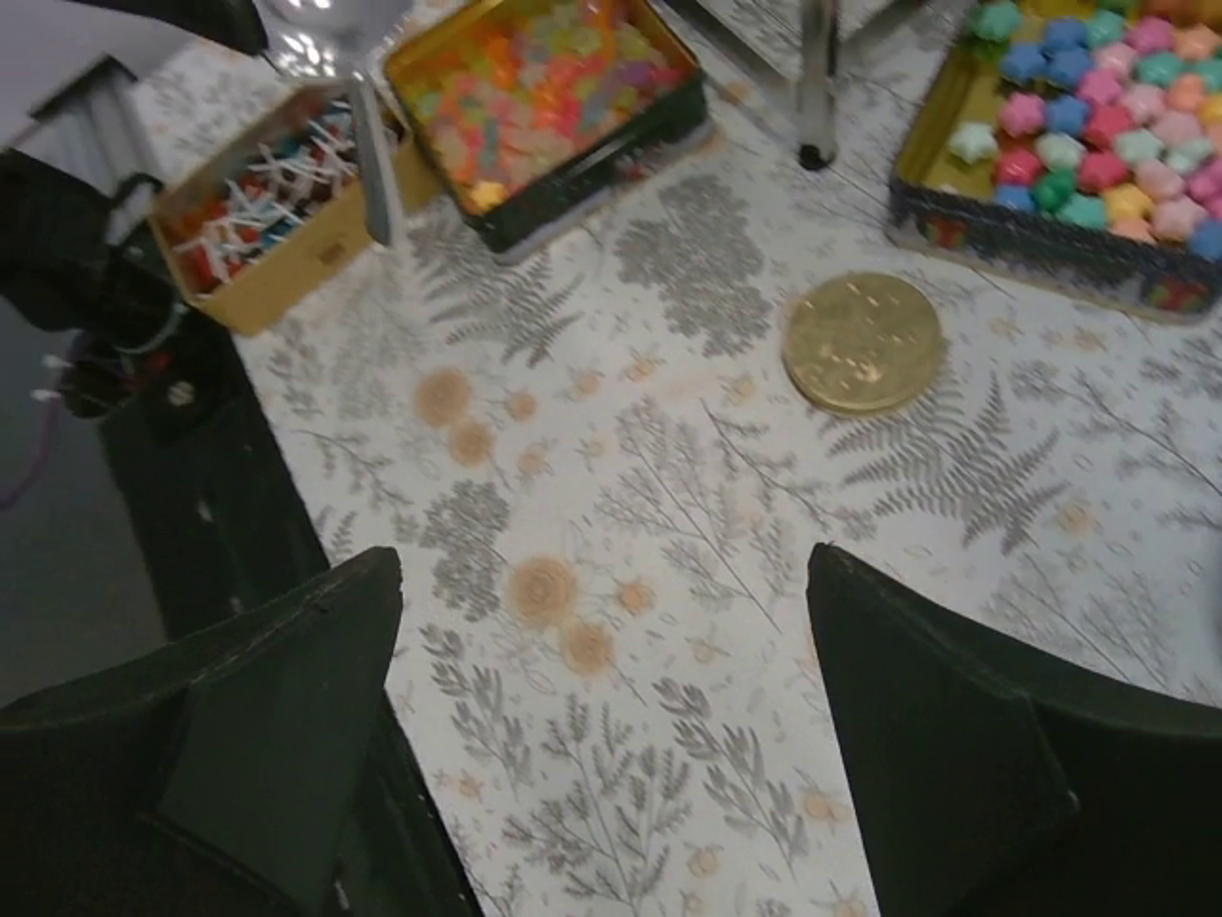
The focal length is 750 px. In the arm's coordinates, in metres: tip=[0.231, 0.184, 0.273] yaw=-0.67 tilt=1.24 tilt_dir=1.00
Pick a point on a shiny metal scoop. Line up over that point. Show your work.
Shiny metal scoop: at (329, 39)
Going straight down, the gripper lands at: (747, 673)
Error right in the picture ≈ -0.070 m
Error up in the picture ≈ 0.136 m
Picture right, in the arm's axes = (cos(yaw), sin(yaw)) = (cos(-0.67), sin(-0.67)) = (0.784, -0.621)
Picture up, in the arm's axes = (-sin(yaw), cos(yaw)) = (0.621, 0.784)
Move = error right * picture right + error up * picture up = -0.070 * (0.784, -0.621) + 0.136 * (0.621, 0.784) = (0.030, 0.150) m
Target = tip + move = (0.231, 0.184) + (0.030, 0.150) = (0.261, 0.334) m
Distance to move = sqrt(0.030^2 + 0.150^2) = 0.153 m
Lined up before moving (within 0.02 m)? 0.153 >= 0.02, so no
